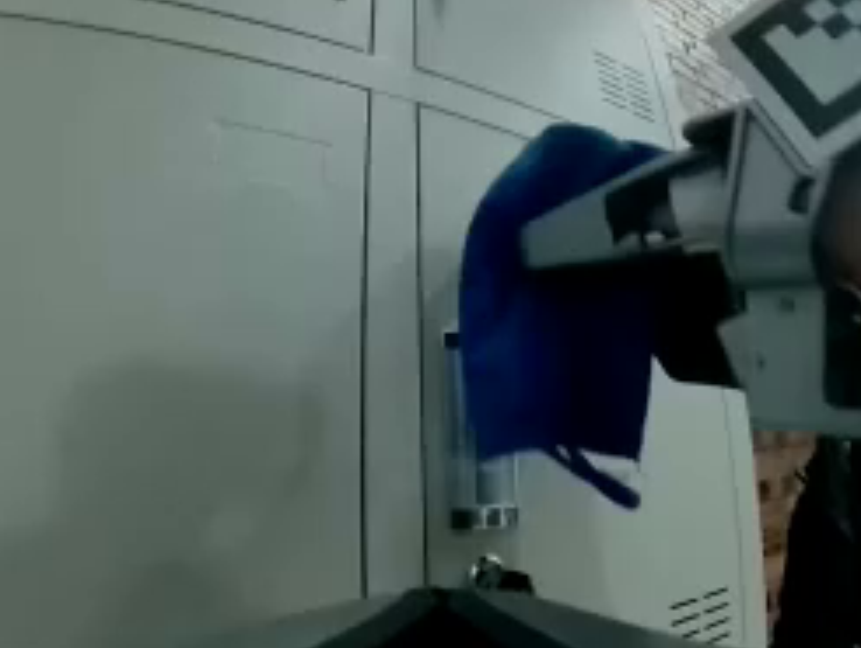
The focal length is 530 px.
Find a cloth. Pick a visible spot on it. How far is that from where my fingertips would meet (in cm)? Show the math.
Where the fingertips would meet: pixel (483, 583), depth ≈ 11.0 cm
Cloth: pixel (558, 348), depth ≈ 22.9 cm
Ahead = object depth - fingertip depth = 22.9 - 11.0 = 11.9 cm
Right of the fingertips ≈ 4.1 cm
Down from the fingertips ≈ -5.0 cm
Distance = sqrt(ahead^2 + right^2 + down^2) = sqrt(11.9^2 + 4.1^2 + (-5.0)^2) = 13.5 cm
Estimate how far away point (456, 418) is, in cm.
27.4
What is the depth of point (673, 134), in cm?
45.8
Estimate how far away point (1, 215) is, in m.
0.192
